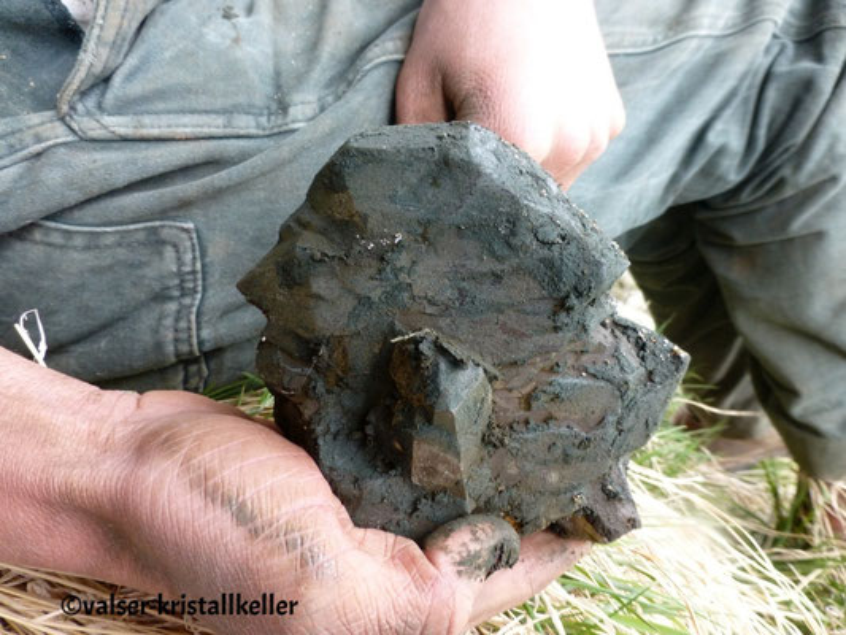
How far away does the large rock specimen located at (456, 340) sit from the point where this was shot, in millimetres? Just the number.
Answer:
415
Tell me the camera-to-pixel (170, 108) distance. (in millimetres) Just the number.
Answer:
466
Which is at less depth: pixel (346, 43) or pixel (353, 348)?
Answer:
pixel (353, 348)
